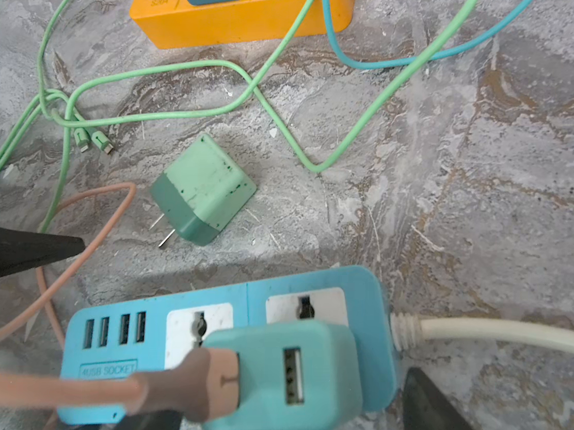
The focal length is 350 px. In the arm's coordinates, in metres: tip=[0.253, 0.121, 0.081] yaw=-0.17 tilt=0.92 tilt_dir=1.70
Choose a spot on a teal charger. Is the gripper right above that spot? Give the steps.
Teal charger: pixel (301, 380)
Where the gripper would land: (295, 389)
Gap right in the image ≈ 0.002 m
Gap up in the image ≈ 0.002 m
Image right, in the arm's axes = (cos(yaw), sin(yaw)) = (cos(-0.17), sin(-0.17)) = (0.986, -0.169)
Image up, in the arm's axes = (-sin(yaw), cos(yaw)) = (0.169, 0.986)
Move = gap right × image right + gap up × image up = 0.002 × (0.986, -0.169) + 0.002 × (0.169, 0.986) = (0.002, 0.002) m
Goal = tip + move = (0.253, 0.121) + (0.002, 0.002) = (0.255, 0.123) m
Distance to move = √(0.002² + 0.002²) = 0.003 m
Lined up (within 0.02 m)? 0.003 < 0.02, so yes
